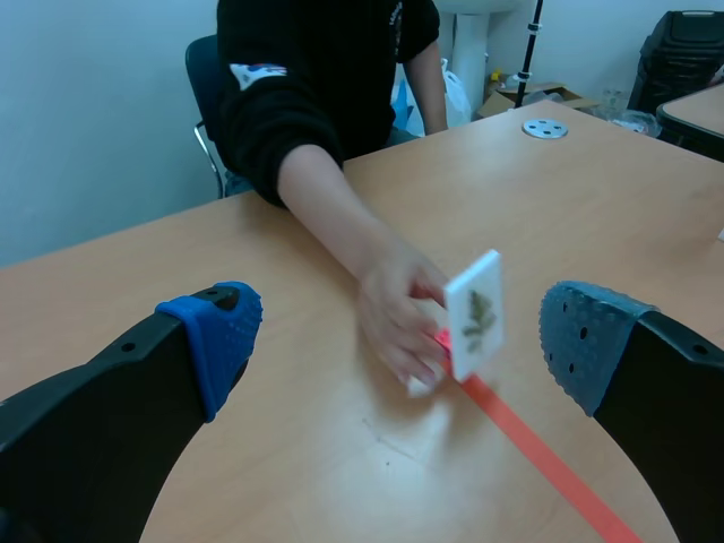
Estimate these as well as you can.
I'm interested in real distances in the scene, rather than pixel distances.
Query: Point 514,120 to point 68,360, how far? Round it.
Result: 30 inches
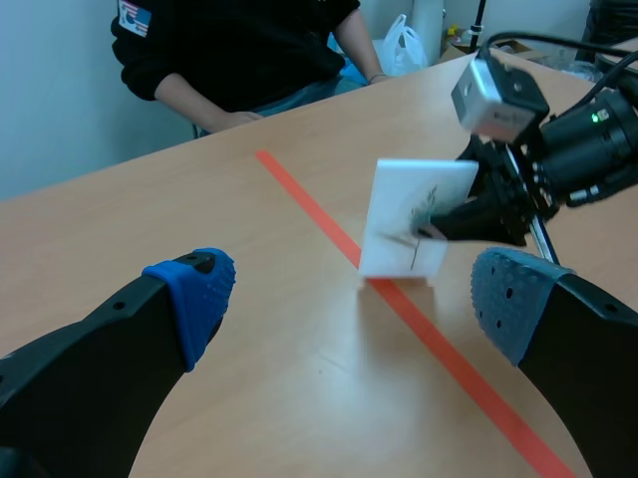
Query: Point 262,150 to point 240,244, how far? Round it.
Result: 8 inches
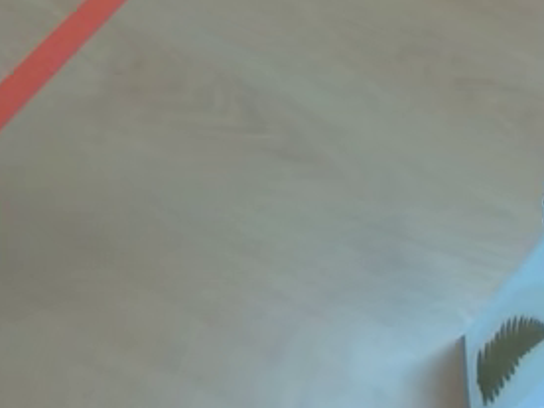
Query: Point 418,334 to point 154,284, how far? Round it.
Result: 5 inches
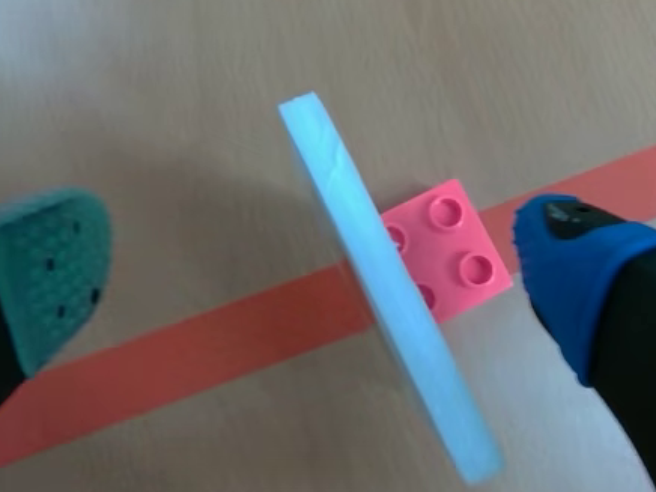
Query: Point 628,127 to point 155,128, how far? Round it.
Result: 6 inches
